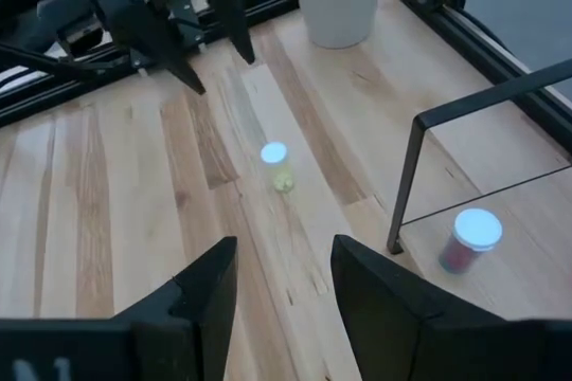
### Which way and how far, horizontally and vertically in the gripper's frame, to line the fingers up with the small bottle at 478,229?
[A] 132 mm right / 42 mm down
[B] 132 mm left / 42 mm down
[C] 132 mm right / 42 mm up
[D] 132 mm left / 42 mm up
A

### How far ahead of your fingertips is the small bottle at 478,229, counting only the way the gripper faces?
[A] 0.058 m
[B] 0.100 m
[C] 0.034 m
B

